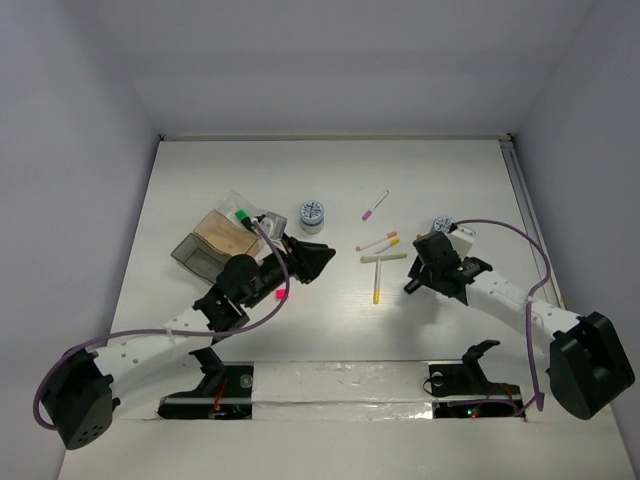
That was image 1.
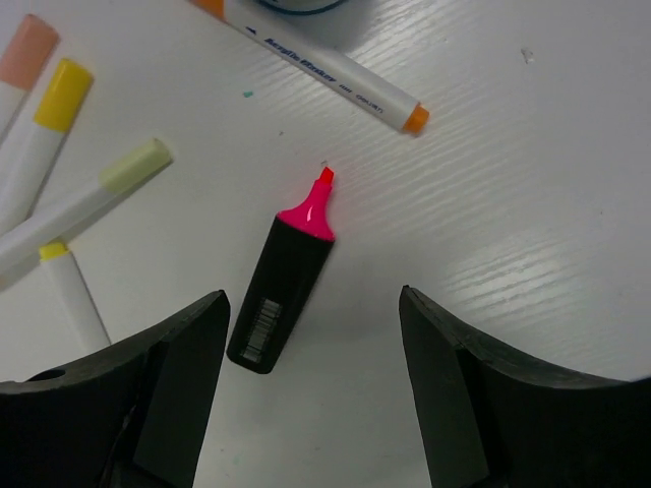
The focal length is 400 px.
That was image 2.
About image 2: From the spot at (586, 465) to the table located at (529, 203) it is 0.144 m.
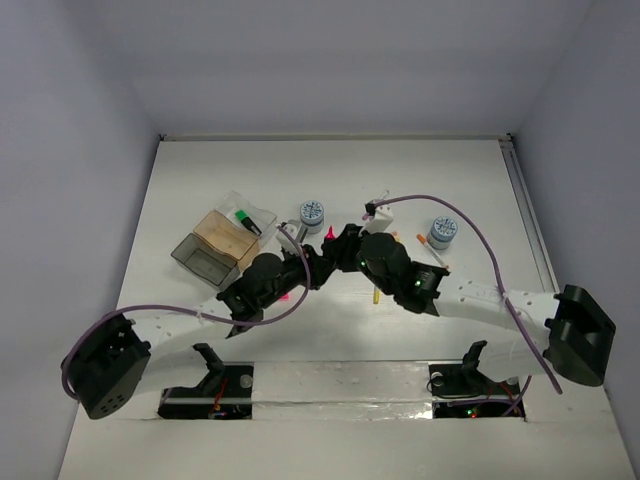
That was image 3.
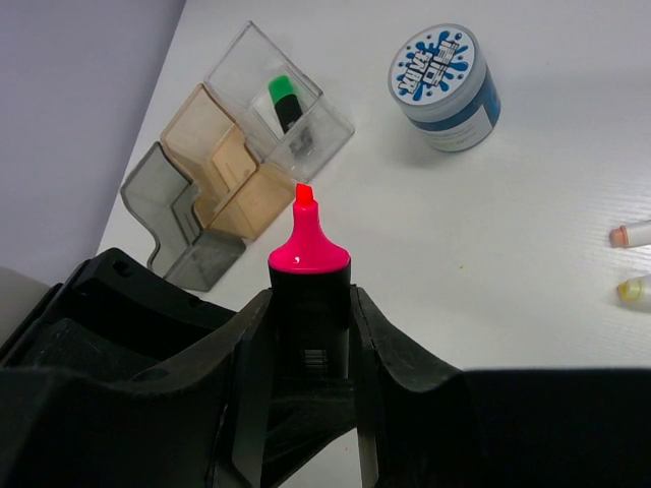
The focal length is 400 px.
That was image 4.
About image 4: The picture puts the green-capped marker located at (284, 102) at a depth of 0.416 m.
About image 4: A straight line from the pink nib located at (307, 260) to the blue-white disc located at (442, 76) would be 0.195 m long.
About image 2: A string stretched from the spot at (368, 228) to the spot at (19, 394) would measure 0.146 m.
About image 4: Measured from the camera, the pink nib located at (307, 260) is 0.129 m away.
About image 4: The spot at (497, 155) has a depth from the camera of 0.301 m.
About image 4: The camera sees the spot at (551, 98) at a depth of 0.289 m.
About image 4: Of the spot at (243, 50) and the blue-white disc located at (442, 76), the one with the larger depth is the spot at (243, 50).
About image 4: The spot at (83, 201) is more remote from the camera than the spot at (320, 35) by 0.151 m.
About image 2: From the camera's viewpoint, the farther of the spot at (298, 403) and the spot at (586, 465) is the spot at (298, 403).
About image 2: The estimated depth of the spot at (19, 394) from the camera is 0.050 m.
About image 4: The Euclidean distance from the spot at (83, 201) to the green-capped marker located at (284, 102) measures 0.372 m.
